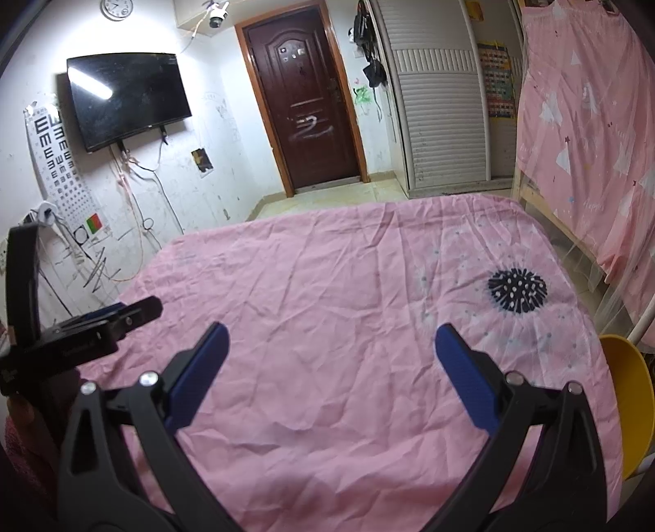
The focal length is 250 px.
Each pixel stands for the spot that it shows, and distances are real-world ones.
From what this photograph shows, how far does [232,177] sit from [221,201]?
1.164 ft

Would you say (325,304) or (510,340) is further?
(325,304)

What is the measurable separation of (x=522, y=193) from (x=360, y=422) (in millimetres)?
1728

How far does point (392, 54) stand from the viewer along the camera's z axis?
4.302 feet

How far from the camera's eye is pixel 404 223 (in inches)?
10.46

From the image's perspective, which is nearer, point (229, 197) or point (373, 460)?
point (373, 460)

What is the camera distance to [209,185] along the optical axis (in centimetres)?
171.2

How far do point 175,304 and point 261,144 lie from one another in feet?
8.17

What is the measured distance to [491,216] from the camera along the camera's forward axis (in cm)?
23.9

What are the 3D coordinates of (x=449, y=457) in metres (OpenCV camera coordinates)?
(0.058, 0.098, 0.084)

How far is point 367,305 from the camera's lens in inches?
7.57

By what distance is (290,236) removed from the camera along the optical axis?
30.8cm

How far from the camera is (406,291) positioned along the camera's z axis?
19.2cm

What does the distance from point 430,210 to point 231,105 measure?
2.60 meters

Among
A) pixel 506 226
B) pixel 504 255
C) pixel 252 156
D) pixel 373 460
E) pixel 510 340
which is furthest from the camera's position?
pixel 252 156

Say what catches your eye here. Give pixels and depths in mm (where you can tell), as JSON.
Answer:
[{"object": "pink-draped bunk bed", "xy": [590, 135]}, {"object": "yellow chair", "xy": [632, 405]}, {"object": "white wardrobe", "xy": [441, 110], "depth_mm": 1527}, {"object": "wall TV", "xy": [127, 98]}, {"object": "brown door", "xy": [307, 98], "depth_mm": 2144}]

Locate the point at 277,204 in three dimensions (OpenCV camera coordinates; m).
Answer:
(-0.578, -0.578, 2.604)

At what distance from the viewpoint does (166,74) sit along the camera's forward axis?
104.2 cm
